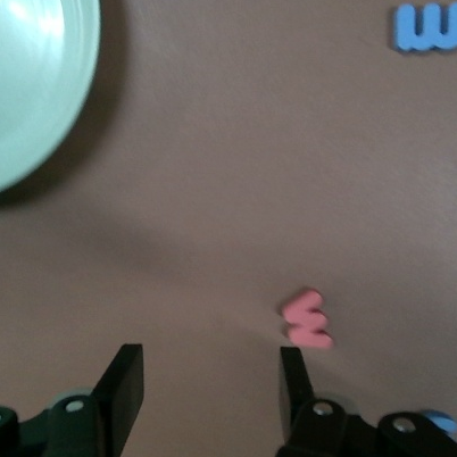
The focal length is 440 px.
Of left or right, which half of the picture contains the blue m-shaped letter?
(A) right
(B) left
(A) right
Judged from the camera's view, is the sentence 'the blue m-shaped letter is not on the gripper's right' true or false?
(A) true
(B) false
(B) false
